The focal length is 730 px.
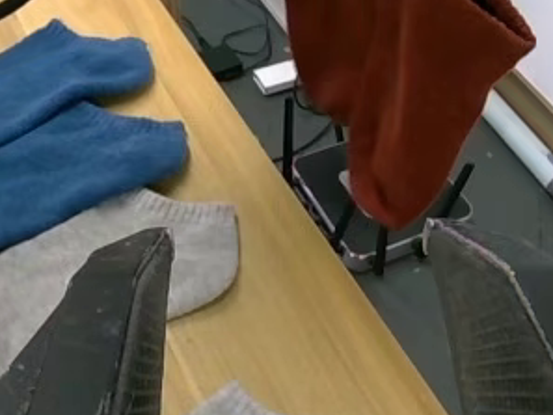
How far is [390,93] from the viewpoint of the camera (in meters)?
0.399

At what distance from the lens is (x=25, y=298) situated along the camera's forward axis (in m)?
0.372

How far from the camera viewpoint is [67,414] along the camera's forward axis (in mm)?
64

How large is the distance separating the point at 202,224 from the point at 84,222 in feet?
0.219

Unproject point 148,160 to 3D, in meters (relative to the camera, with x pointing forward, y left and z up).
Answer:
(0.435, 0.078, 0.028)

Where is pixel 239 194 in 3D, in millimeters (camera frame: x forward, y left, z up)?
(434, 23, 8)

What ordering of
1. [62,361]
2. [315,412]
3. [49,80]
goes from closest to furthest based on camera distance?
[62,361]
[315,412]
[49,80]

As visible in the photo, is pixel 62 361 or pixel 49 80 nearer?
pixel 62 361

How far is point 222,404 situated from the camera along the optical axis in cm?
34.8

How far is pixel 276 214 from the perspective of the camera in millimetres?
427

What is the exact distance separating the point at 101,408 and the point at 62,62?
45.3 cm

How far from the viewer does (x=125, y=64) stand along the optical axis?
1.589 ft

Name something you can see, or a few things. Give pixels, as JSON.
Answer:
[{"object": "rust red sock", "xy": [397, 60]}]

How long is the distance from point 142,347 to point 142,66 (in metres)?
0.434

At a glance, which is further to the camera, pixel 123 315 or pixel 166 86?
pixel 166 86

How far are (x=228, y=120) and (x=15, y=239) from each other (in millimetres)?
156

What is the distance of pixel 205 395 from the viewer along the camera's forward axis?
13.86 inches

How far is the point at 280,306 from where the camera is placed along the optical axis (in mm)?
387
